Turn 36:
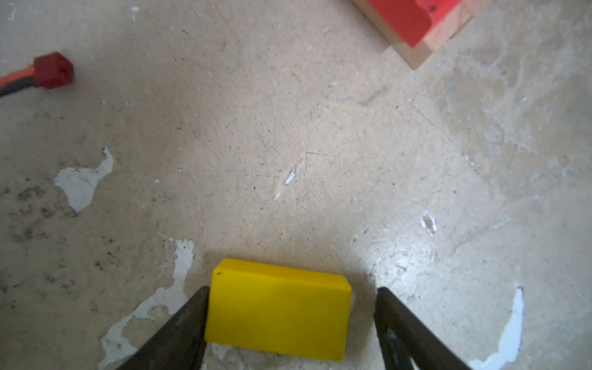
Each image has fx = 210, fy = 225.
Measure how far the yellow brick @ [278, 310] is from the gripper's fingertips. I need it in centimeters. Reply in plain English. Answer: The separation between the fingertips and the yellow brick @ [278, 310] measures 1.3 centimetres.
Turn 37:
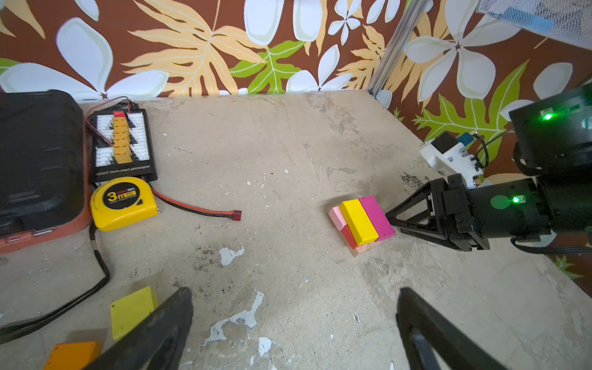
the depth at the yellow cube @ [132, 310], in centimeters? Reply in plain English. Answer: The depth of the yellow cube @ [132, 310] is 18.2 centimetres.
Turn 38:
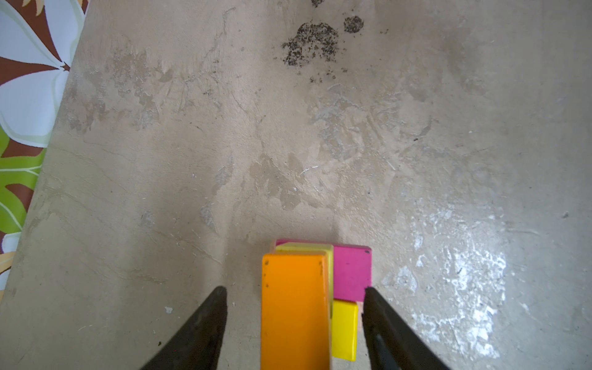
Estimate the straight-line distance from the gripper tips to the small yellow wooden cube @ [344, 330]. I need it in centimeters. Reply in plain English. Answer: The Euclidean distance from the gripper fingertips to the small yellow wooden cube @ [344, 330] is 5.1 centimetres.
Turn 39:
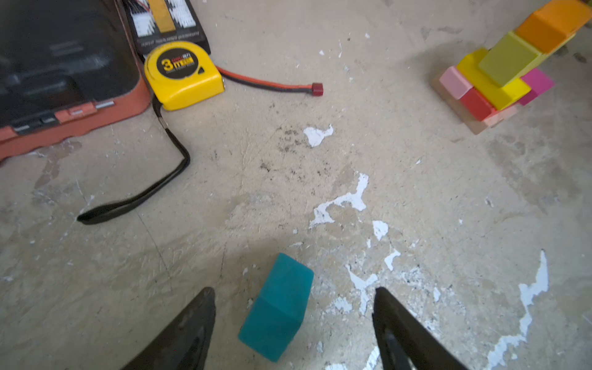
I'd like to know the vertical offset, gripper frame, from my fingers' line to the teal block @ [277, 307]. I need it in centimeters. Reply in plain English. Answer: According to the wrist camera, the teal block @ [277, 307] sits relative to the claw's center line at 2.7 centimetres down.
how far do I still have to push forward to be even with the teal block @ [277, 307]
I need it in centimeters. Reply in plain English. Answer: Projected onto the approach axis, the distance from the fingertips to the teal block @ [277, 307] comes to 1.6 centimetres.
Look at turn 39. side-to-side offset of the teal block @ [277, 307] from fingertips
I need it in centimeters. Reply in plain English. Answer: Measured left/right from the fingertips, the teal block @ [277, 307] sits 0.9 centimetres to the left.
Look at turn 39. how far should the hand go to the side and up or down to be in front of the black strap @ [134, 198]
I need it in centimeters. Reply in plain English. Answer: You point straight at the black strap @ [134, 198] after moving 12.1 centimetres to the left and 0.6 centimetres up.
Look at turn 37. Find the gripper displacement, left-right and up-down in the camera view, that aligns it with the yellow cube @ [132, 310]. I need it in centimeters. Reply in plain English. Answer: The horizontal and vertical correction to target the yellow cube @ [132, 310] is 14.0 centimetres to the left and 8.7 centimetres down.
